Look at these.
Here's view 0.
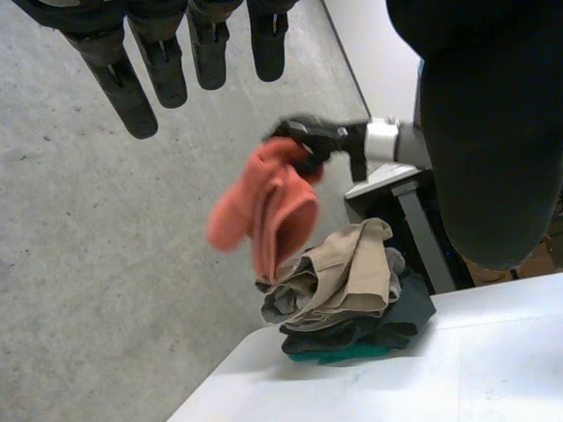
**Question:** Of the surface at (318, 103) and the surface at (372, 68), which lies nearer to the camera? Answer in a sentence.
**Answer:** The surface at (318, 103) is closer.

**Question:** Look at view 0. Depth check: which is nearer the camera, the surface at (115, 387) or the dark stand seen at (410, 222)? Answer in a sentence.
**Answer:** Pretty sure it's the surface at (115, 387).

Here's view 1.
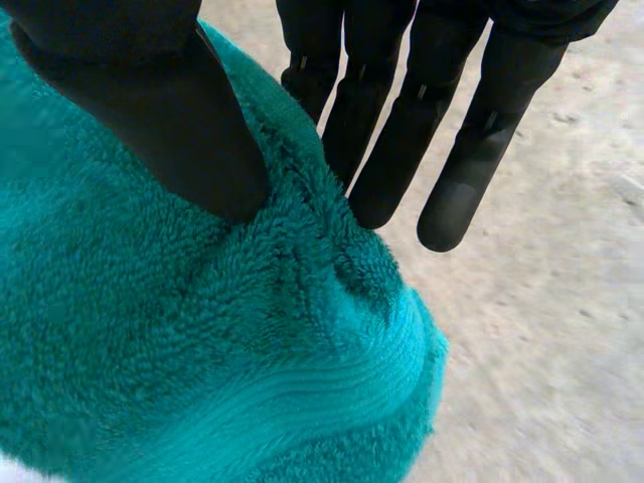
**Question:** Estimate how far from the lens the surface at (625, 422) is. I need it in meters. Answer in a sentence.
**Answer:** I'd estimate 0.47 meters.

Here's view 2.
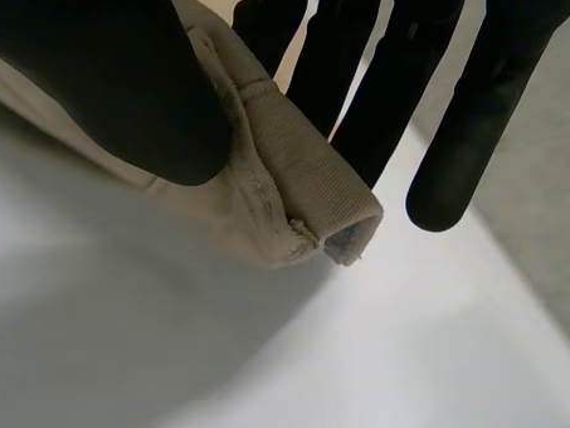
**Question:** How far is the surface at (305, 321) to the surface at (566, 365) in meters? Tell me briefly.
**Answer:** Somewhere around 0.41 meters.

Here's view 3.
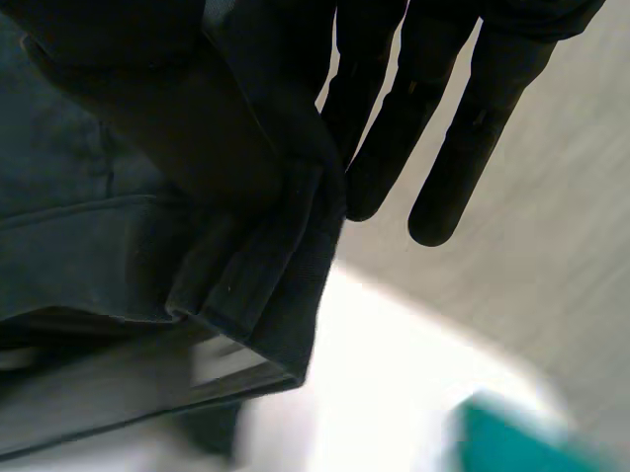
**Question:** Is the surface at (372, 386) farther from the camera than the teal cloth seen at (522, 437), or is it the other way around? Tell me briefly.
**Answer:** Probably the surface at (372, 386).

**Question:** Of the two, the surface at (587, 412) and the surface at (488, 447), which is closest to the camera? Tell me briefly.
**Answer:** The surface at (488, 447), by the look of it.

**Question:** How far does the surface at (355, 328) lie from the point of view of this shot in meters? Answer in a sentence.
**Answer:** It's 0.49 meters away.

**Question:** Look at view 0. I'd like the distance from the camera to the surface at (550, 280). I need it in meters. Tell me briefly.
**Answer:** About 0.58 meters.

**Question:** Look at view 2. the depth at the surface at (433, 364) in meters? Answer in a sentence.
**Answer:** It's about 0.32 meters away.

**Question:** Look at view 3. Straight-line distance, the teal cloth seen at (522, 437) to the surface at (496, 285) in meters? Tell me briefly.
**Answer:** About 0.33 meters apart.

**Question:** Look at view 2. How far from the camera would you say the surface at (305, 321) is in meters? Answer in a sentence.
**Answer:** I'd estimate 0.26 meters.

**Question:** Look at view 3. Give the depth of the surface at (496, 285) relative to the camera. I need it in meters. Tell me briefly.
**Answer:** Estimated at 0.64 meters.

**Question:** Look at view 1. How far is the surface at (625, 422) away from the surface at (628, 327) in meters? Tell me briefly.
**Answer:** Around 0.11 meters, point to point.

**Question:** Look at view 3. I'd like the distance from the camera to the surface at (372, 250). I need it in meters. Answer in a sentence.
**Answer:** The camera is 0.68 meters from the surface at (372, 250).

